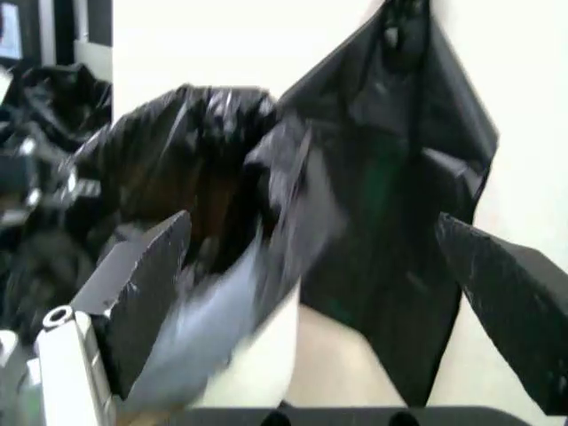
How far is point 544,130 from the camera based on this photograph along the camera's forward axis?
1.054 feet

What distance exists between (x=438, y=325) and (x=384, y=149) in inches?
7.01

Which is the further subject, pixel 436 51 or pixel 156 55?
pixel 156 55

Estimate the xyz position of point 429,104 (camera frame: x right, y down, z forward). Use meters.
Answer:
(0.176, -0.099, 0.344)

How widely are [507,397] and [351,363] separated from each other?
7.96 inches

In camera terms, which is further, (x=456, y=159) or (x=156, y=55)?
(x=156, y=55)

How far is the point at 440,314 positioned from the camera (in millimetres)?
334

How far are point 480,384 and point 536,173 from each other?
0.697 feet

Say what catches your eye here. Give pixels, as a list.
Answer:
- bagged bin (257, 359)

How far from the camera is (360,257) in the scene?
0.436 m

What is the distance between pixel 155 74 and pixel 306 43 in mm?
342

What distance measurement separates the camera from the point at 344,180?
418 mm

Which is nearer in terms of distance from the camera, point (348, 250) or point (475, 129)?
point (475, 129)

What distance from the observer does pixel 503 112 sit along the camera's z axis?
33.7cm

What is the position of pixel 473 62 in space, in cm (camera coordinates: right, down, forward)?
(23.1, -13.7, 34.5)

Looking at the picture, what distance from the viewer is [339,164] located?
0.414 m

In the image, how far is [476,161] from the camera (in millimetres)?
292

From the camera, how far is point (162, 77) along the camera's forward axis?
59.5 cm
